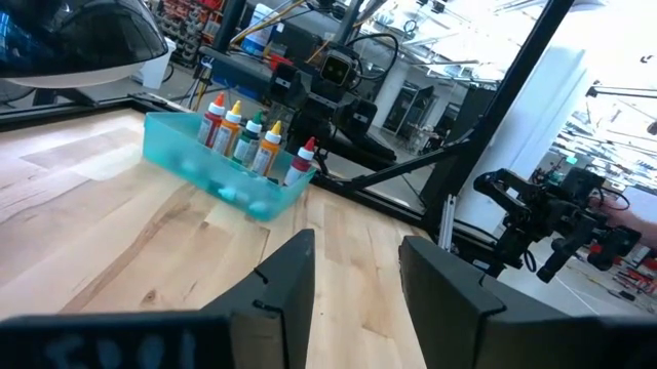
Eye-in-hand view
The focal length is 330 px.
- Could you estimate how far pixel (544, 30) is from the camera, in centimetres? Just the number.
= 59.9
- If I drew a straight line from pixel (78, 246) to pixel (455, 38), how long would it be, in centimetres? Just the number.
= 439.1
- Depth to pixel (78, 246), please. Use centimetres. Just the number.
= 27.1
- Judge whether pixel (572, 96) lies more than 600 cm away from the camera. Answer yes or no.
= No
